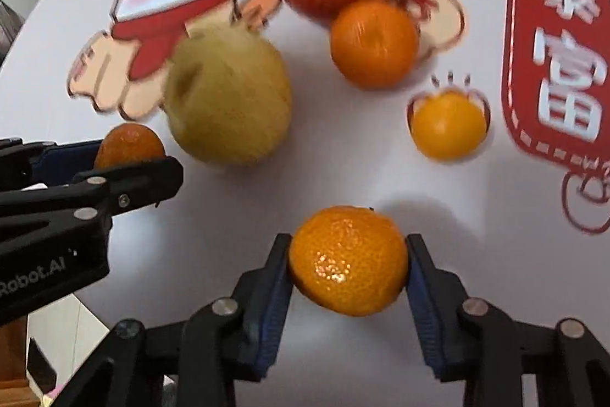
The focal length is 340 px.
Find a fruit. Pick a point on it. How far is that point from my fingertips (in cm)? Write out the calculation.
Where the fingertips would meet: pixel (351, 247), depth ≈ 12.9 cm
Fruit: pixel (348, 254), depth ≈ 9.7 cm
Ahead = object depth − fingertip depth = 9.7 − 12.9 = -3.2 cm
Right of the fingertips ≈ -0.1 cm
Down from the fingertips ≈ -0.7 cm
Distance = √(ahead² + right² + down²) = √((-3.2)² + (-0.1)² + (-0.7)²) = 3.3 cm
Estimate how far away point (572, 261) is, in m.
0.139
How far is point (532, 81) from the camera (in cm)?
17.1
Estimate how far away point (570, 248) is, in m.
0.141
